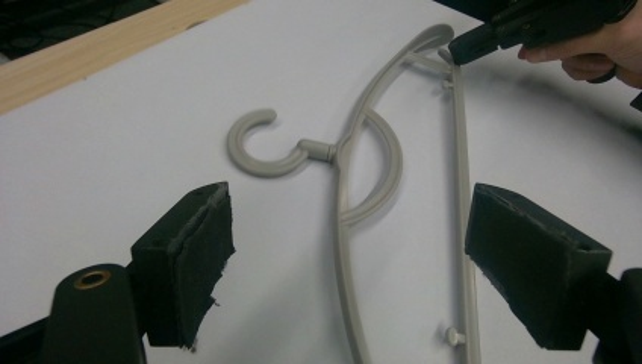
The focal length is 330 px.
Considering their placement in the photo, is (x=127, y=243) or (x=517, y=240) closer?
(x=517, y=240)

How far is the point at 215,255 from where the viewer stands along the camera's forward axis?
0.283ft

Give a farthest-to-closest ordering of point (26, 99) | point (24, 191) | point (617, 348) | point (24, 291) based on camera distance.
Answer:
point (26, 99) → point (24, 191) → point (24, 291) → point (617, 348)

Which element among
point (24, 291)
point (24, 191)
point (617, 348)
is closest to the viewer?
point (617, 348)

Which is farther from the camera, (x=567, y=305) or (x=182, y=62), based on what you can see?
(x=182, y=62)

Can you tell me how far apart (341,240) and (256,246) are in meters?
0.054

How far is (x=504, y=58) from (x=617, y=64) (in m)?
0.108

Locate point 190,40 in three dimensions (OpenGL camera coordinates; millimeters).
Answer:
(-132, 143, -329)

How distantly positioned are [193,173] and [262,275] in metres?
0.092

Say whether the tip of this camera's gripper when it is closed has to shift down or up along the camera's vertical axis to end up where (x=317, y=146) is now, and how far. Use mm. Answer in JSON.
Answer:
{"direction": "up", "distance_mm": 35}

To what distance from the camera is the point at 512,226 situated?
0.081 m

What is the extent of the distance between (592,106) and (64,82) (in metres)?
0.525

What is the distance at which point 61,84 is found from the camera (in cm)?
30.4

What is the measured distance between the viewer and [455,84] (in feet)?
1.056

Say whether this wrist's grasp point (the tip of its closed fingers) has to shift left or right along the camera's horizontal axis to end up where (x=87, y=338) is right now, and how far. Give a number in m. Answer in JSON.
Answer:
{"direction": "left", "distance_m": 0.045}

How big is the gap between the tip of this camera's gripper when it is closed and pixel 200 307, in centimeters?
5.7

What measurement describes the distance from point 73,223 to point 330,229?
0.162 meters

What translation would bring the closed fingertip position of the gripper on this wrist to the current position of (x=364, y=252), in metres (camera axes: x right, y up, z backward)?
(0.019, -0.038, -0.102)

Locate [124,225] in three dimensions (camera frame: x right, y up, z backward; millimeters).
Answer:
(-124, -27, -207)

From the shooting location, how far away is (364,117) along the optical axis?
28.0 centimetres

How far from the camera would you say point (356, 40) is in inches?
14.29

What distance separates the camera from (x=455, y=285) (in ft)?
0.682

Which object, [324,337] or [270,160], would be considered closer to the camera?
[324,337]

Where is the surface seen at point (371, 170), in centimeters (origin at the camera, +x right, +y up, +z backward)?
(3.9, 0.9, -25.6)

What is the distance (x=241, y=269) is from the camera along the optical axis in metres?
0.199

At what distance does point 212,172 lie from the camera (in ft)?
0.781

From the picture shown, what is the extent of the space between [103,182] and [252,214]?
0.341 feet
